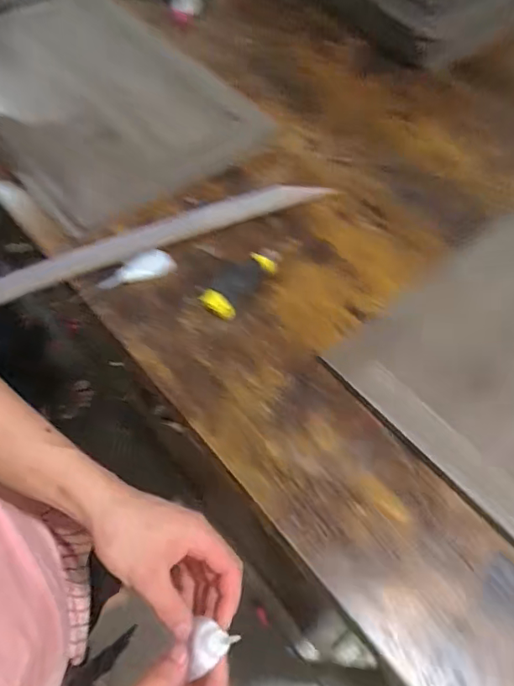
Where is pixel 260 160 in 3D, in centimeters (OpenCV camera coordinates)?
(0.7, -31.4, 90.2)

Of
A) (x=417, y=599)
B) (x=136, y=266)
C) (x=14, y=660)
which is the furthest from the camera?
(x=136, y=266)

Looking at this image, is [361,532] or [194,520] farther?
[361,532]

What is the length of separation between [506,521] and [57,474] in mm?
477

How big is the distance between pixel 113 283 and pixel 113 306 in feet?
0.127

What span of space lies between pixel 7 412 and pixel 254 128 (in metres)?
0.663

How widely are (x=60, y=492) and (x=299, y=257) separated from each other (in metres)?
0.493

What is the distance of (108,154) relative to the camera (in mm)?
812

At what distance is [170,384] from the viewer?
2.159 feet

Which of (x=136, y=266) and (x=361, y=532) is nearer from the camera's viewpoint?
(x=361, y=532)

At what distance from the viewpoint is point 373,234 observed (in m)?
0.831

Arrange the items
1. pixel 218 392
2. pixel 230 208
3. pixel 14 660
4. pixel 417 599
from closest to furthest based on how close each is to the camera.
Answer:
pixel 14 660 < pixel 417 599 < pixel 218 392 < pixel 230 208

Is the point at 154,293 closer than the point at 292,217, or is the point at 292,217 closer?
the point at 154,293

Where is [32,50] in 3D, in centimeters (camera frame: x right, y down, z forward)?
(-40.1, -52.2, 93.5)

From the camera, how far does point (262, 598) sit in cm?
136.9

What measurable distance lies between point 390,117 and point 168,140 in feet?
1.552

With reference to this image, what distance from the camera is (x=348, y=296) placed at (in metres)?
0.749

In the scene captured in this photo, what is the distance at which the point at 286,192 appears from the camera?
2.758 ft

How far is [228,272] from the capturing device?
2.489 ft

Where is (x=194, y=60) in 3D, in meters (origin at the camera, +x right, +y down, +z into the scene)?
(-0.118, -0.533, 0.989)

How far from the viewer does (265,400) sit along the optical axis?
656mm

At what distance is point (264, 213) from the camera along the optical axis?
817 mm

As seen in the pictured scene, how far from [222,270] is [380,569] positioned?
44.1 cm
